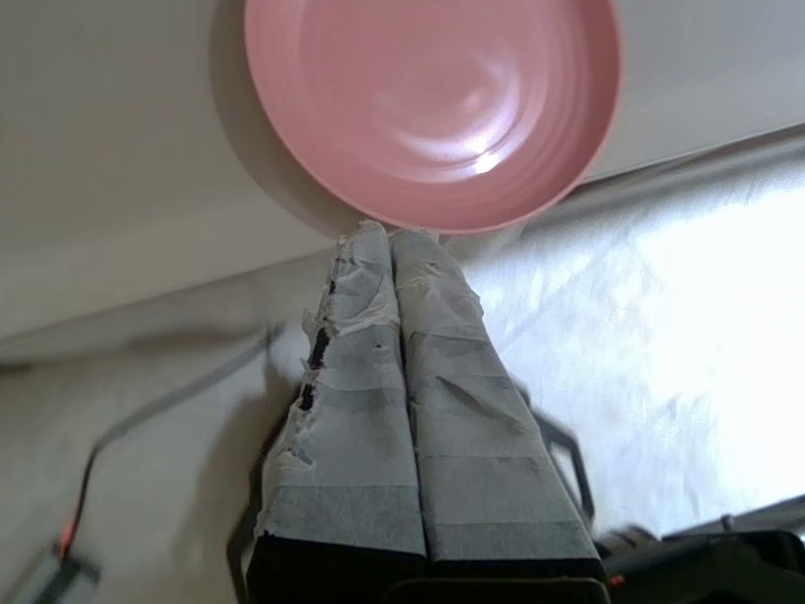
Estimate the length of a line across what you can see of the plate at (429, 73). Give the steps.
True size ≈ 20.1 cm
Endpoints: (250, 73), (622, 73)
Apparent size = 622 − 250 = 372 px
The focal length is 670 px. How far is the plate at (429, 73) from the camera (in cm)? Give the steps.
Depth = focal length × true size ÷ apparent size = 670 × 20.1 ÷ 372 = 36.2 cm
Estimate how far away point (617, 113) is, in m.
0.36
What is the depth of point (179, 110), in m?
0.34
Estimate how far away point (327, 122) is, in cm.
35.1
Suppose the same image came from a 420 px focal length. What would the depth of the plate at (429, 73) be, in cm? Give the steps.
Depth = focal length × true size ÷ apparent size = 420 × 20.1 ÷ 372 = 22.7 cm
